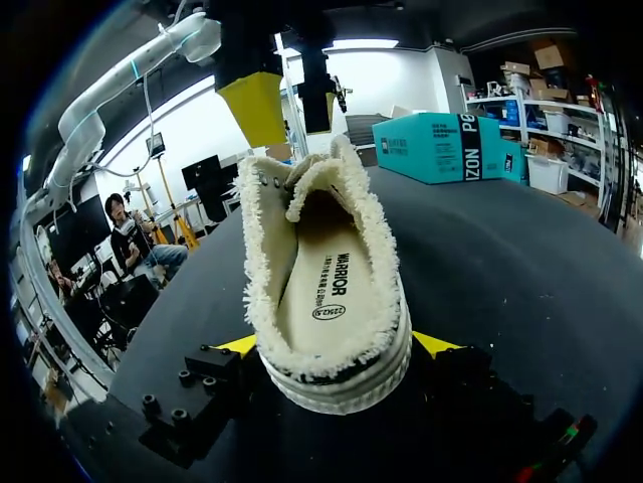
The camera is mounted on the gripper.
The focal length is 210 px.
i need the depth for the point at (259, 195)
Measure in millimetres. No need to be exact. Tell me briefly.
Depth: 119 millimeters.
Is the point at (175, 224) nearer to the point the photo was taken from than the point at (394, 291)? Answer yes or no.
no
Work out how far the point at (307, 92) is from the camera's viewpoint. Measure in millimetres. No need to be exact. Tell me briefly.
139 millimeters or so.
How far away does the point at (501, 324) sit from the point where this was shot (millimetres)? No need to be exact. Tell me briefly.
Its depth is about 94 millimeters.
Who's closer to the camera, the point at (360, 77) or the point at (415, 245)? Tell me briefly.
the point at (415, 245)
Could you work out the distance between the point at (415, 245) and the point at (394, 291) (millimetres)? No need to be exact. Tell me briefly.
~137 millimeters
